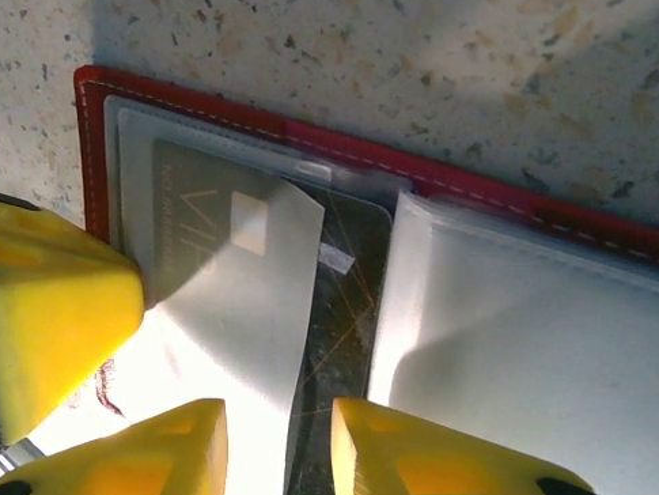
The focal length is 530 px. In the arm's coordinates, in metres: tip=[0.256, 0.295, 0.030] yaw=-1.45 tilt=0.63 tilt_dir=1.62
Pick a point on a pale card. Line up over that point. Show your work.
Pale card: at (243, 305)
Where the gripper would land: (322, 380)
Offset right in the picture ≈ -0.019 m
Offset up in the picture ≈ 0.010 m
Picture right, in the arm's axes = (cos(yaw), sin(yaw)) = (cos(-1.45), sin(-1.45)) = (0.121, -0.993)
Picture up, in the arm's axes = (-sin(yaw), cos(yaw)) = (0.993, 0.121)
Move = offset right × picture right + offset up × picture up = -0.019 × (0.121, -0.993) + 0.010 × (0.993, 0.121) = (0.008, 0.020) m
New position = tip + move = (0.256, 0.295) + (0.008, 0.020) = (0.264, 0.315) m
Length of the move = √(0.008² + 0.020²) = 0.022 m
Lined up to begin with (within 0.02 m)? 0.022 ≥ 0.02, so no
